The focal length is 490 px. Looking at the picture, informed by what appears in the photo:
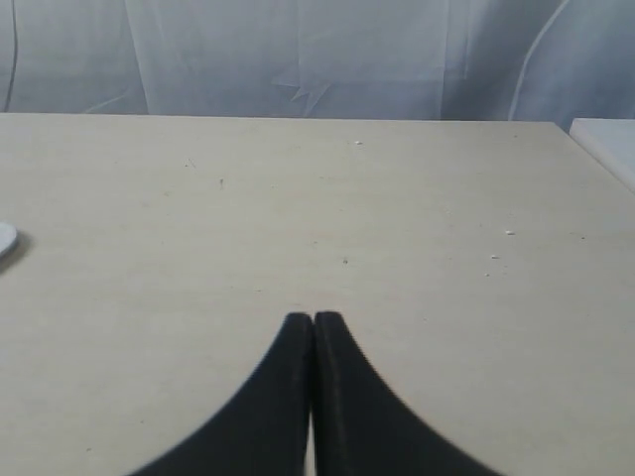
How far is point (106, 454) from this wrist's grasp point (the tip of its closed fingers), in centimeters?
22.4

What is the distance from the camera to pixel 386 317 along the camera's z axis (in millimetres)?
374

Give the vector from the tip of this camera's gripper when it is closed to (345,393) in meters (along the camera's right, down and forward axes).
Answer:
(0.005, -0.003, -0.039)

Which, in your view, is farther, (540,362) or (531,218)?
(531,218)

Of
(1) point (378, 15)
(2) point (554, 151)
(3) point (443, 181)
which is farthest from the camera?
(1) point (378, 15)

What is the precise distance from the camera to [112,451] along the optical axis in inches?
11.10

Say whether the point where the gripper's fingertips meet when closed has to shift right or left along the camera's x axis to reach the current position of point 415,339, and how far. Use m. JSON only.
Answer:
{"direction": "right", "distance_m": 0.073}

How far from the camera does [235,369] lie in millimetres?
331

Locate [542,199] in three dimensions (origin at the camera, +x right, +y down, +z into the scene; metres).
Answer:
(0.241, -0.019, 0.525)

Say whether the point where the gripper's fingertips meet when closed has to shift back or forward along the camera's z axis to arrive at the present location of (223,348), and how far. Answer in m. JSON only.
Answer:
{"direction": "forward", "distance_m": 0.225}

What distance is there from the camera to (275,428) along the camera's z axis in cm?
7.0

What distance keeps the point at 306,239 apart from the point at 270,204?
70 millimetres

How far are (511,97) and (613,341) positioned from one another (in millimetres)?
539

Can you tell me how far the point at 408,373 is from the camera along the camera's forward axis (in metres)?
0.332

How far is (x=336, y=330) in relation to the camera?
10.5 centimetres

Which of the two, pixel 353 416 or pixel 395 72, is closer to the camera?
pixel 353 416

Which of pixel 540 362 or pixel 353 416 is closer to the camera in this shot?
pixel 353 416

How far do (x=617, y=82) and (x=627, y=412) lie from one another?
0.650 meters

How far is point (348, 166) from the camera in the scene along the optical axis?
1.899ft

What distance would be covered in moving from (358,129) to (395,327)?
0.367 metres

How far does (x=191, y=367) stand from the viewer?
332 millimetres

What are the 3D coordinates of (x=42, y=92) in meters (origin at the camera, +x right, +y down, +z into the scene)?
(-0.452, -0.206, 0.815)

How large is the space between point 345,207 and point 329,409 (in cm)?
42.7

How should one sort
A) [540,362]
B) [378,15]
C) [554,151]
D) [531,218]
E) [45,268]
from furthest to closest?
[378,15], [554,151], [531,218], [45,268], [540,362]

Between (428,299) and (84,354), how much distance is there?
0.255 metres

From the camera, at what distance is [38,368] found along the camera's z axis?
328mm

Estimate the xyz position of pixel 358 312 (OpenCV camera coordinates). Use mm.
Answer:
(33, 74, 378)
